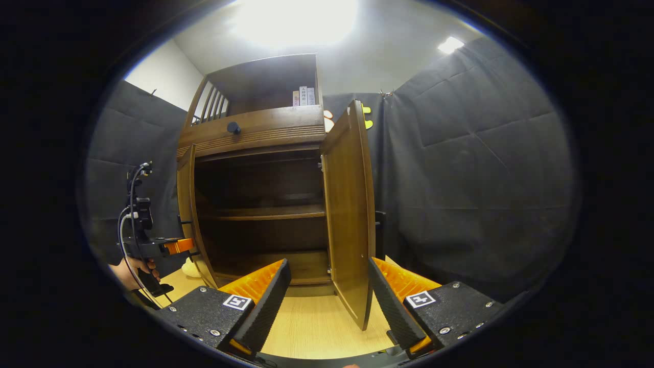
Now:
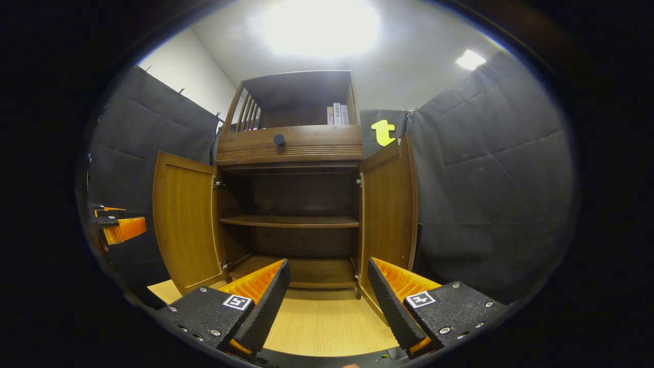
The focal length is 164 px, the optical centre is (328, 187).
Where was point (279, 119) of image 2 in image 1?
[246, 108]
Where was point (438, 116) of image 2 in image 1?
[415, 96]
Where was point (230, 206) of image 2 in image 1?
[199, 201]
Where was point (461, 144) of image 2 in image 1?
[441, 123]
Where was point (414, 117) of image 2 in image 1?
[391, 99]
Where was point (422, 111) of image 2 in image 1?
[398, 92]
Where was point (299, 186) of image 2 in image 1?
[267, 175]
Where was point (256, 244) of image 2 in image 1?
[229, 239]
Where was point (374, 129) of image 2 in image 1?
hidden
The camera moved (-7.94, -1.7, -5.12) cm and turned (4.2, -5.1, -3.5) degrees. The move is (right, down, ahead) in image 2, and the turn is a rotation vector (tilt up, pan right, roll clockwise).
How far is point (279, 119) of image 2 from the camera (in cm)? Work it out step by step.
Same point in image 1: (246, 108)
Lens distortion: too large to triangulate
Depth: about 91.1 cm
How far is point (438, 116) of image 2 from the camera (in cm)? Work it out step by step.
Same point in image 1: (415, 96)
Lens distortion: too large to triangulate
Depth: about 86.0 cm
